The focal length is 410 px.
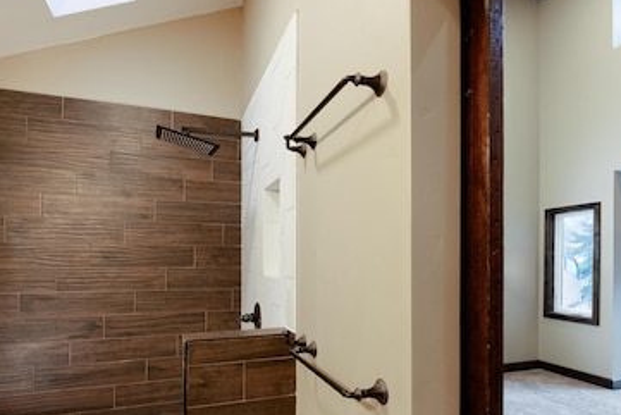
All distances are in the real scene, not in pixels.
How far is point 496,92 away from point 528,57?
506cm

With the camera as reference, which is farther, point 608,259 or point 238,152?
point 608,259

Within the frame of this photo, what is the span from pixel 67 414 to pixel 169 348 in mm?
671

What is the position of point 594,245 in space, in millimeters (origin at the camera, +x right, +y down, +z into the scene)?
(3016, 415, 4053)

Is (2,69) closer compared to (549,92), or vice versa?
(2,69)

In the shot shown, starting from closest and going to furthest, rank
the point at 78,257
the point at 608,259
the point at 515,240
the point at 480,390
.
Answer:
the point at 480,390, the point at 78,257, the point at 608,259, the point at 515,240

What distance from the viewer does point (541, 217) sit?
4.79 m

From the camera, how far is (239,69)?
3.10 metres

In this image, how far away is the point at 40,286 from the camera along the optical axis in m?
2.55

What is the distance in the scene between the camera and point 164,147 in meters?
2.89

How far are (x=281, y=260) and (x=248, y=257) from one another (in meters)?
0.80

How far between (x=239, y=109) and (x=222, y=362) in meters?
2.01

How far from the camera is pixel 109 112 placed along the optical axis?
281 centimetres

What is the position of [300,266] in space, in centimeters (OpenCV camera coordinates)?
(-3, 24, 161)

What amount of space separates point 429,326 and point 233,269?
2.21 m

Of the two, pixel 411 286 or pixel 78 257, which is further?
pixel 78 257

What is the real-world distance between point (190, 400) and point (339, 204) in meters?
0.92

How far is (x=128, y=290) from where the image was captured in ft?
8.83

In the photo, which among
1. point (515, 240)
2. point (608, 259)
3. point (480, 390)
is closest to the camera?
point (480, 390)

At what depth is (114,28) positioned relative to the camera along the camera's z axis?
278 cm

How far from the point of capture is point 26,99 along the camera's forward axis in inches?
106

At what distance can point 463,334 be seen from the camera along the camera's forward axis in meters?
0.87

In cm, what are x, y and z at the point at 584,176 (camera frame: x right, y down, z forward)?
(301, -31, 432)
